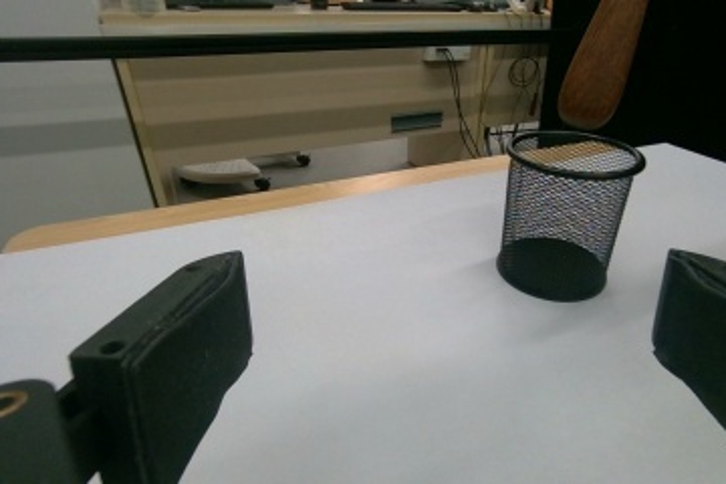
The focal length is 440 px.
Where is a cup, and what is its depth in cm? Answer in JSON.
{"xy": [567, 265], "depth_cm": 29.6}
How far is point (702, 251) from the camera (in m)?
0.372
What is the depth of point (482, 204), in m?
0.446
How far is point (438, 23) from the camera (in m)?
1.377
